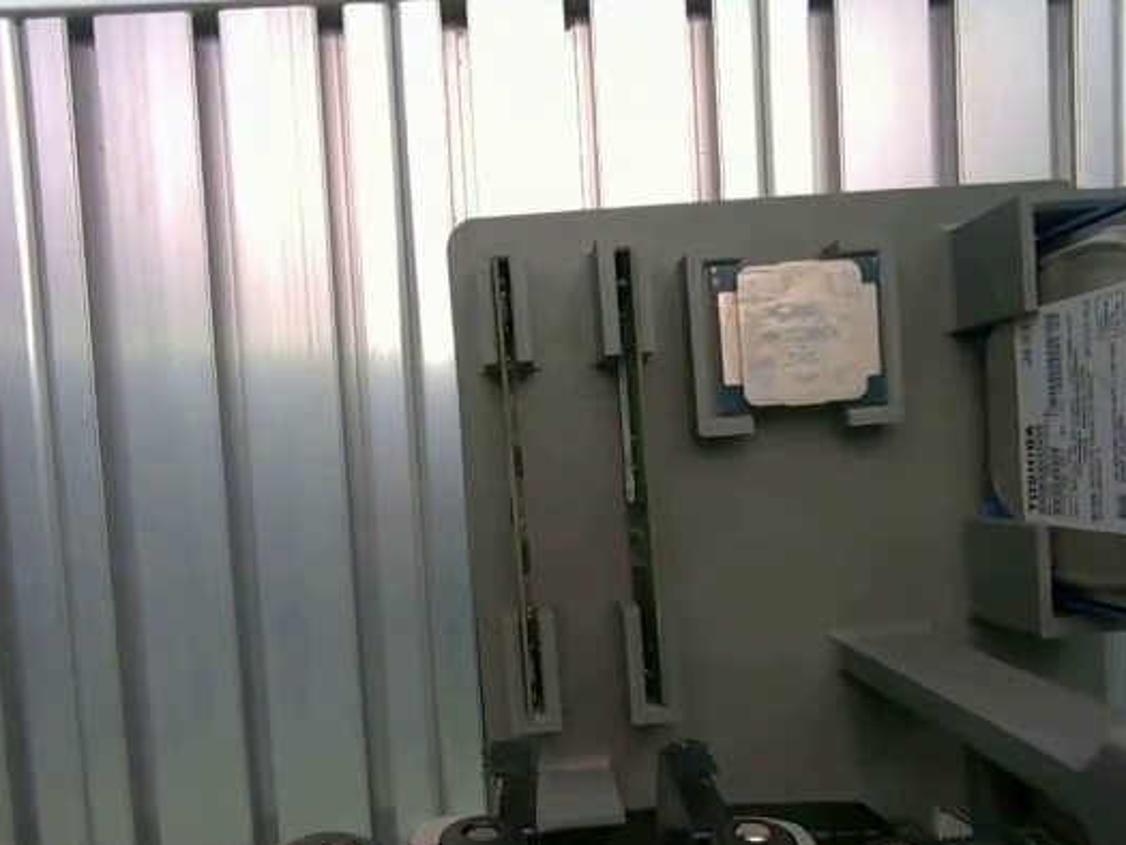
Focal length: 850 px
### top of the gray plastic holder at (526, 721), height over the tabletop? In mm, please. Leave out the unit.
30

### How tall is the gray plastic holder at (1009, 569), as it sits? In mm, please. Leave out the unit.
44

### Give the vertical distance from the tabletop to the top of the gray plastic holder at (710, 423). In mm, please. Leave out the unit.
20

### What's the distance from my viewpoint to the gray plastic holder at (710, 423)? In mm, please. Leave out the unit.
261

